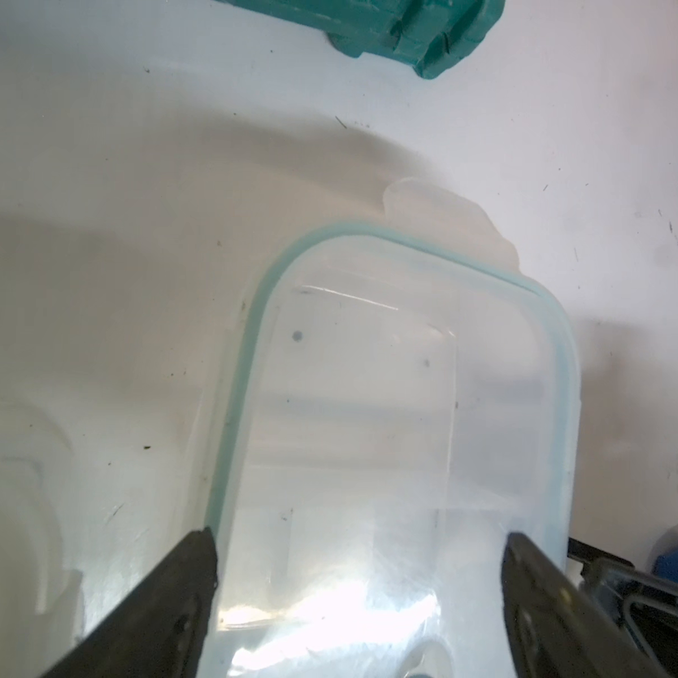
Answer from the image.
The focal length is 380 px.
Q1. How far vertically does the teal case at pixel (375, 29) sit from the gripper's forward line, in the gripper's own frame? Answer in millimeters. Roughly is fine. Answer in a sentence.
A1. For the arm to point straight at the teal case at pixel (375, 29), its up/down shift in the gripper's own frame is 126 mm up.

Q2. How far across, left or right, is the teal case at pixel (375, 29) from the jaws? Answer in millimeters. Roughly is fine. Answer in a sentence.
A2. Measured left/right from the fingertips, the teal case at pixel (375, 29) sits 7 mm right.

Q3. Does the TCP fall short of the teal case at pixel (375, 29) after 80 mm along its heading? Yes or no?
A3. Yes.

